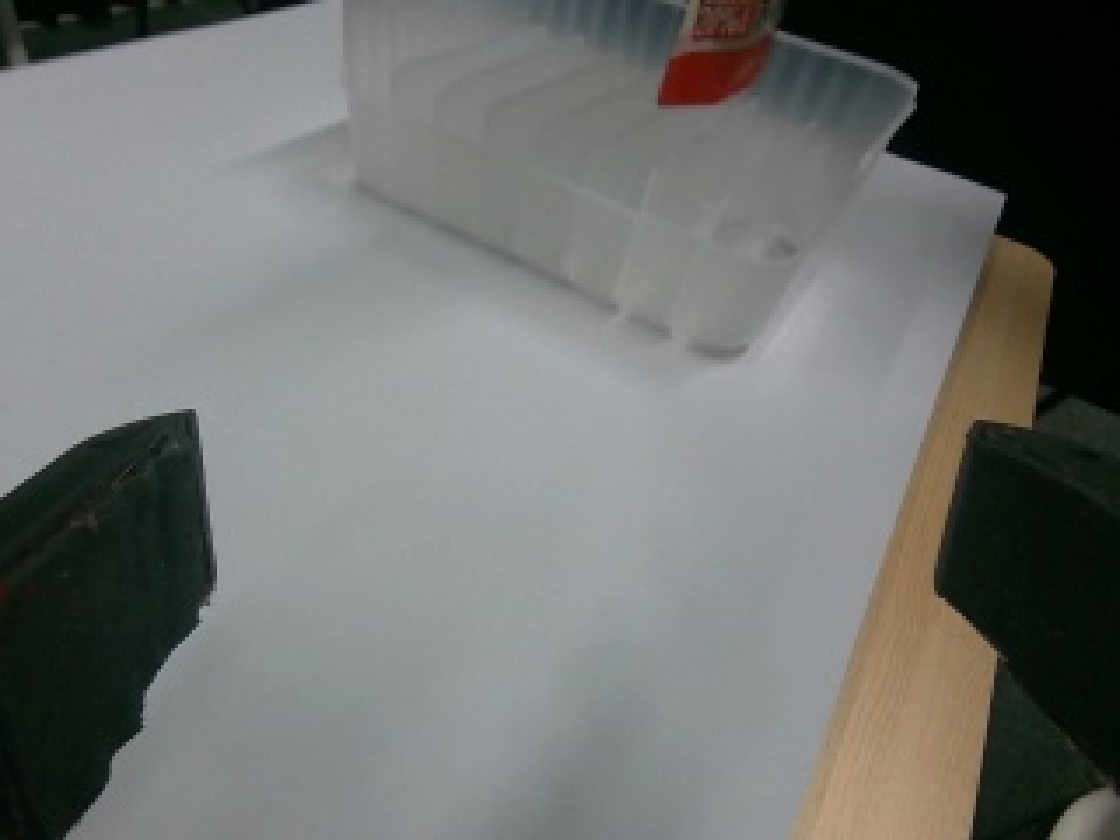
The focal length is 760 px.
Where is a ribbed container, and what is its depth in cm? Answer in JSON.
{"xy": [512, 159], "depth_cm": 30.7}
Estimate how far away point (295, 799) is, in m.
0.171
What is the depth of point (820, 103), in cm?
36.0
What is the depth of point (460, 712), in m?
0.192
